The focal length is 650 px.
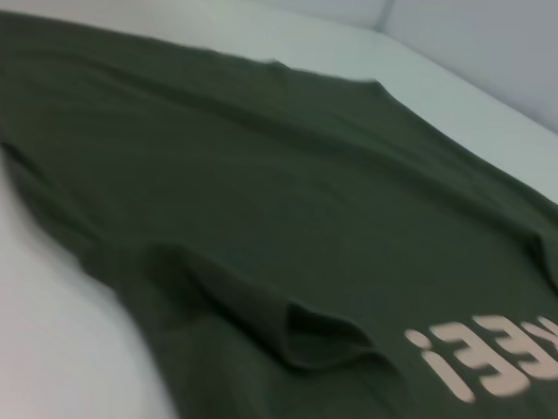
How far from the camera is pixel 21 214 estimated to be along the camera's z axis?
1.087ft

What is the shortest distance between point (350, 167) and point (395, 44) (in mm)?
724

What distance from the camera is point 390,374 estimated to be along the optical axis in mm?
305

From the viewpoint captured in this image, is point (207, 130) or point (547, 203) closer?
point (207, 130)

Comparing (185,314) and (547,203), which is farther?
(547,203)

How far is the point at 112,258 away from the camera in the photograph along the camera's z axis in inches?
11.54

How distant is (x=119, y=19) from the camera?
2.330ft

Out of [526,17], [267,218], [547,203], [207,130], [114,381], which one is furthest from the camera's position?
[526,17]

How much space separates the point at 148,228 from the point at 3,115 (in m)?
0.139

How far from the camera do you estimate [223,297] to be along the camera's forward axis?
278 mm

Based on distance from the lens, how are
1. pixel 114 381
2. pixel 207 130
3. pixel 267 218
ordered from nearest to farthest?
pixel 114 381 < pixel 267 218 < pixel 207 130

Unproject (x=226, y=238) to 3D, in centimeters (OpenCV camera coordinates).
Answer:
(-3.0, 1.7, 37.7)

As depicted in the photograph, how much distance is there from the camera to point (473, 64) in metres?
1.104

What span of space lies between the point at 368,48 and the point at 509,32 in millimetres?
223

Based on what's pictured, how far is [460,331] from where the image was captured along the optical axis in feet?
1.220

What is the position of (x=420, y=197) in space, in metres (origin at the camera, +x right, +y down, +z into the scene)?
(0.117, -0.010, 0.539)

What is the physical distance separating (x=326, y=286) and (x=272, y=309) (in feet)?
0.358

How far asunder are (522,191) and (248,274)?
0.381 meters

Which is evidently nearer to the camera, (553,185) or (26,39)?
(26,39)

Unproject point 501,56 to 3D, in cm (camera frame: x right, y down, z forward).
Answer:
(35.8, -24.6, 106.4)

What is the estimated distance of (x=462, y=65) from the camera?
1121 mm

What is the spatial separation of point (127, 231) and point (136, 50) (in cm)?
33.5

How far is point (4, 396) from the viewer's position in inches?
9.03
